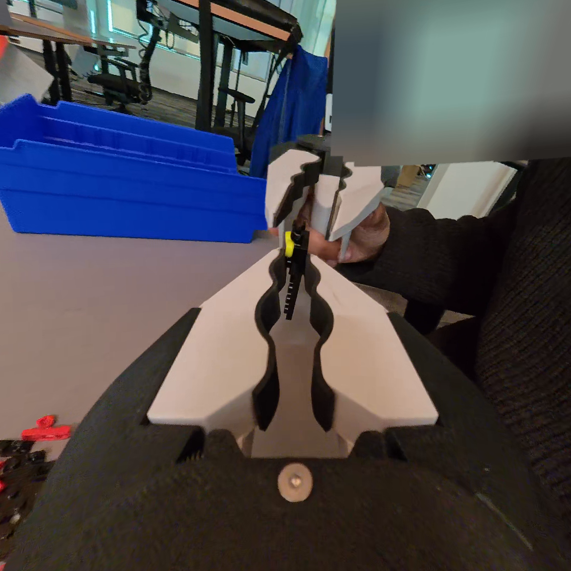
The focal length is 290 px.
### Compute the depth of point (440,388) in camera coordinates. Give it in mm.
69 millimetres

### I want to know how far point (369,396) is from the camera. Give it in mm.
68 millimetres

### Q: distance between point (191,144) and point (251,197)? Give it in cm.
21 centimetres

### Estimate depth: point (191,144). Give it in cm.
51 centimetres

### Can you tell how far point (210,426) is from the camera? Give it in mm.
64 millimetres

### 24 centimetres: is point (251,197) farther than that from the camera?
Yes

